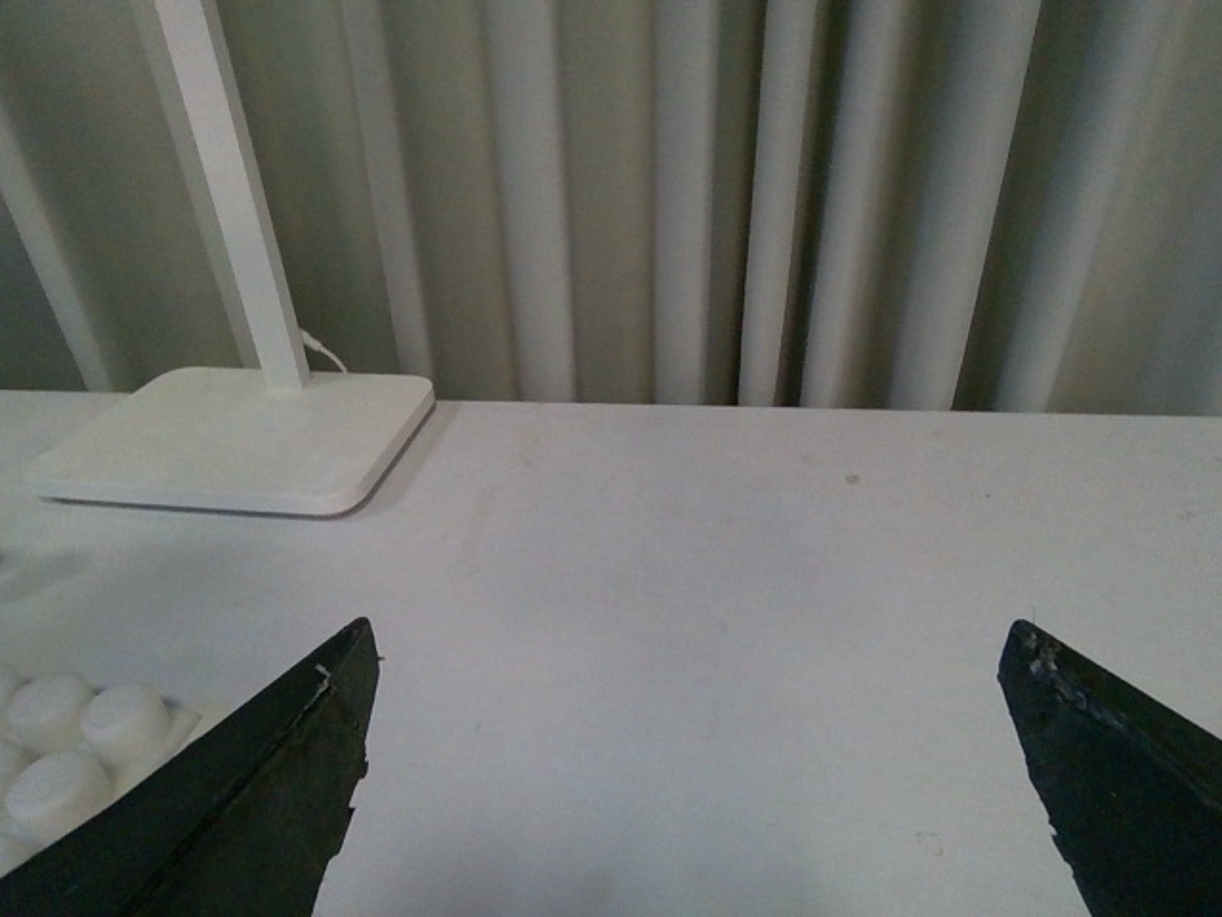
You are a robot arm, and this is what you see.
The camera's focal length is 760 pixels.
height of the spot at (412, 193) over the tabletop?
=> 13.6 cm
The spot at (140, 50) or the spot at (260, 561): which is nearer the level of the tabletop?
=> the spot at (260, 561)
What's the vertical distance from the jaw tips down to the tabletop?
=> 16.6 cm
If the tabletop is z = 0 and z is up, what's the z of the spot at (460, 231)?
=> 10.7 cm
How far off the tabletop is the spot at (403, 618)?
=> 0.0 cm
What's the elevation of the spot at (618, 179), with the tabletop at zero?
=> 14.2 cm
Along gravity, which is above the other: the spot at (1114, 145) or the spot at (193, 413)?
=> the spot at (1114, 145)
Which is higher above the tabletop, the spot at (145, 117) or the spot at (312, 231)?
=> the spot at (145, 117)
